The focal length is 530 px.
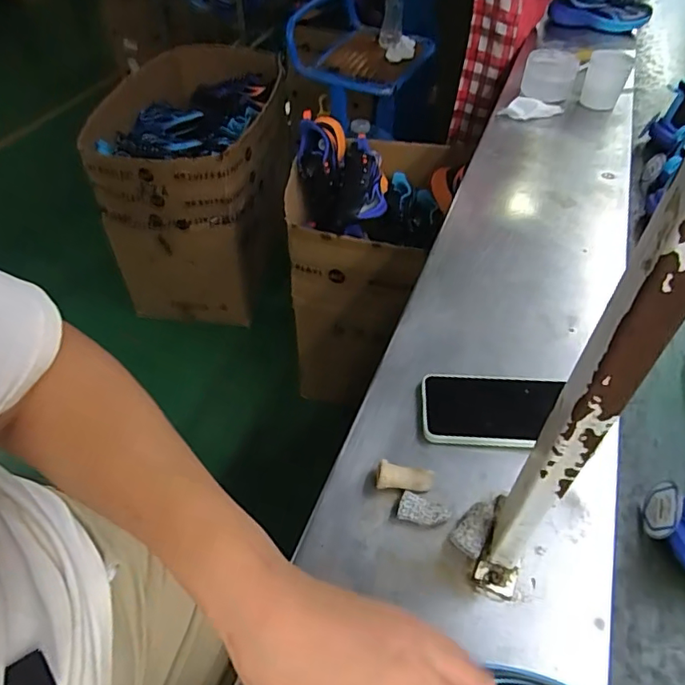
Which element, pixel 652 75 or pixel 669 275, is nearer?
pixel 669 275

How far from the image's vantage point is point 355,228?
1.13m

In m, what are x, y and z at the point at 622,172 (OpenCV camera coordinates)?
(0.436, -0.264, 0.824)

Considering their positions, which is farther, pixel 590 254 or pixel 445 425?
pixel 590 254

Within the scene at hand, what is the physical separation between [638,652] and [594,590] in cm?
5.0

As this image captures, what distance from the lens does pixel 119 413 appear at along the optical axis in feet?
0.91

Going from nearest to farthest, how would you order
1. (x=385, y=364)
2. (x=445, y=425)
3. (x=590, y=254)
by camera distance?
(x=445, y=425) → (x=385, y=364) → (x=590, y=254)

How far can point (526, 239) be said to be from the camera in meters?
0.71

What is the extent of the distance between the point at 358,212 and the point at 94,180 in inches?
27.52

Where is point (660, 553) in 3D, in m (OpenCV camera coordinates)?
(0.268, 0.177, 0.446)

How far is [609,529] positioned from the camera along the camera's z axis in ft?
1.43

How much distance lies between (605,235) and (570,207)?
0.252 ft

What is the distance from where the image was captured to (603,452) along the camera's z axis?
472 millimetres

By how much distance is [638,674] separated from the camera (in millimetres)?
386

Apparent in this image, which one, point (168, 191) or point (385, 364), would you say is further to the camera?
point (168, 191)

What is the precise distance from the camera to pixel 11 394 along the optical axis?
254 millimetres

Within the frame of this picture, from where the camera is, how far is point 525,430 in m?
0.48

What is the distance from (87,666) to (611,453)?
43.0cm

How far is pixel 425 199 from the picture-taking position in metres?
1.20

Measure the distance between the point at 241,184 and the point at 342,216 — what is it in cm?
38.6

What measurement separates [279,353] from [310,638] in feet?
4.69

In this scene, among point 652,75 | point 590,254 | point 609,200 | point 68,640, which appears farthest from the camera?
point 652,75

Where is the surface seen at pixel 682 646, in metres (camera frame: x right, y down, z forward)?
(0.255, 0.228, 0.397)
